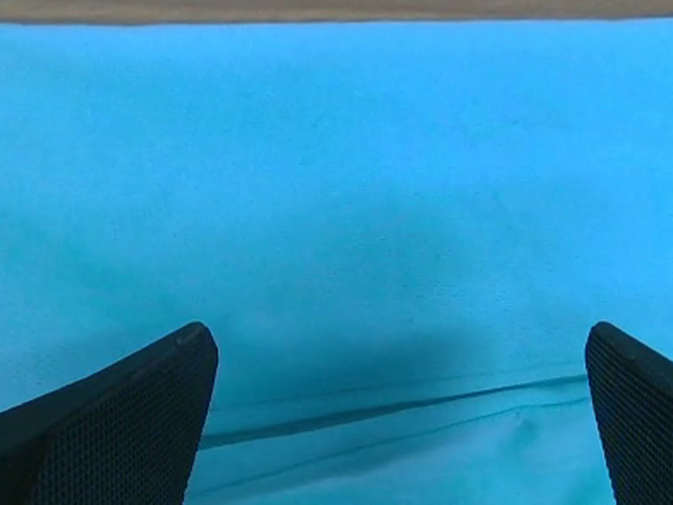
Q: Work out how far the surface at 414,328 is from the camera's viewpoint. Give it in cm. Number only.
A: 18.3
Q: What's the camera depth reading for the surface at 455,97? Give it in cm. Number only.
A: 18.9
Q: Where along the depth axis is the surface at 550,62, counting from the camera? Give it in cm. Number only.
A: 19.2
Q: Estimate, in the real 3D scene, the distance from the surface at 414,328 to the surface at 455,296. Give it in cm. Number only.
A: 1.5
